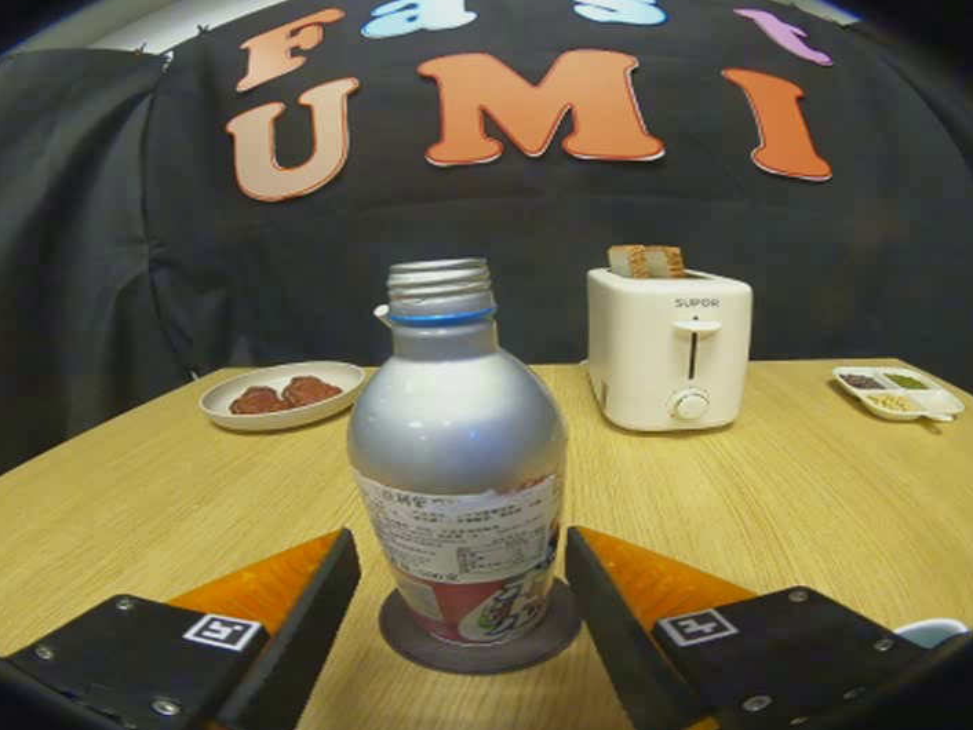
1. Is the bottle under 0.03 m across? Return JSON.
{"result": false}
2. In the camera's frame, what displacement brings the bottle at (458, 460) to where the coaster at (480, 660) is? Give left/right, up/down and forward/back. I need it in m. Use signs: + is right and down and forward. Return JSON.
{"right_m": 0.012, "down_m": 0.115, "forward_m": 0.043}
